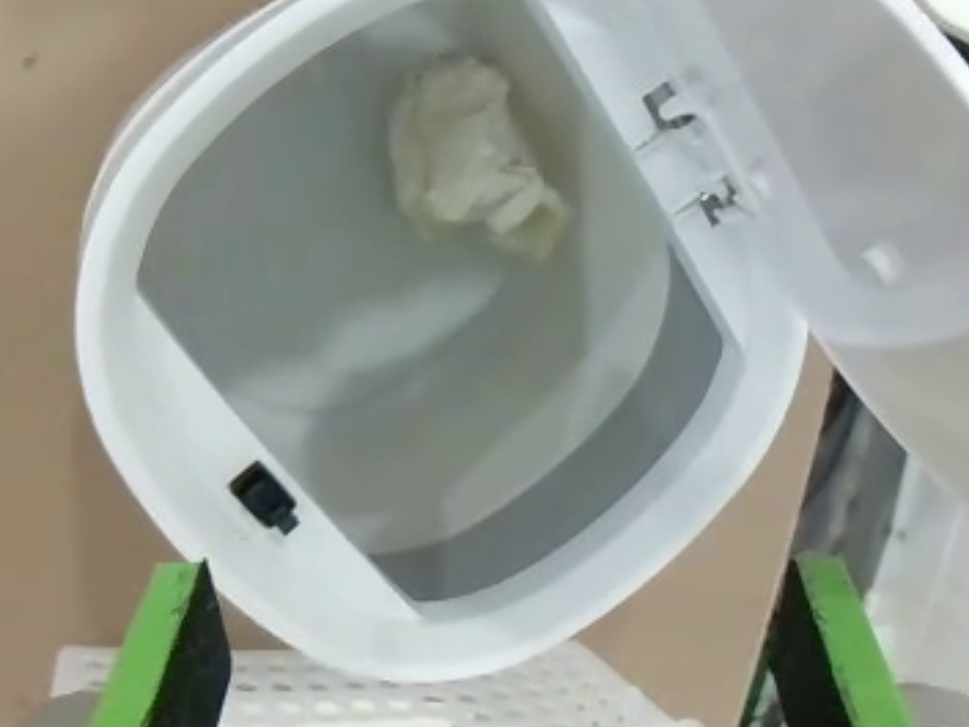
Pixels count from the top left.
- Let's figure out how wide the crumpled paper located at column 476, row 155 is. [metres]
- Around 0.040 metres
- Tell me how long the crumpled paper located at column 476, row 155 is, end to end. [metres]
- Around 0.058 metres
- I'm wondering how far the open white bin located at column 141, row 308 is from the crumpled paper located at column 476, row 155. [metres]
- Around 0.132 metres
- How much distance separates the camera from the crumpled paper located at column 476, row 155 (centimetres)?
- Around 27.2 centimetres
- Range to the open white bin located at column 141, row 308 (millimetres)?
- Around 157 millimetres
